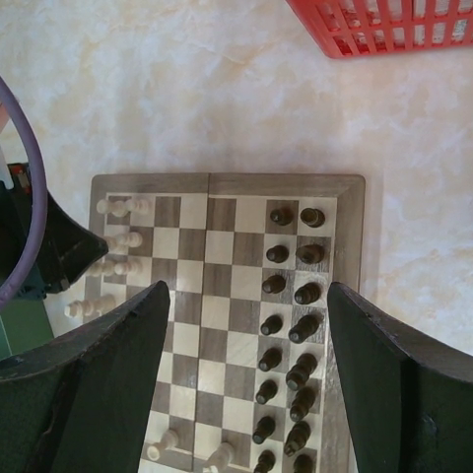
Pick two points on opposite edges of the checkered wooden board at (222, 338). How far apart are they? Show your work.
Physical span ≈ 25.1 cm
Edges: (220, 442), (226, 174)
Apparent span = √((226 − 220)² + (442 − 174)²) = 268 px
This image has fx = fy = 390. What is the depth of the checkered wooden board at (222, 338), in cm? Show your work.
Depth = focal length × physical span / apparent span = 390 × 25.1 / 268 = 36.5 cm
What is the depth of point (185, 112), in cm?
40.8
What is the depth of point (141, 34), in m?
0.43
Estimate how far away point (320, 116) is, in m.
0.36
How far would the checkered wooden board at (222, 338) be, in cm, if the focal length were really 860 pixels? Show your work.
Depth = focal length × physical span / apparent span = 860 × 25.1 / 268 = 80.5 cm
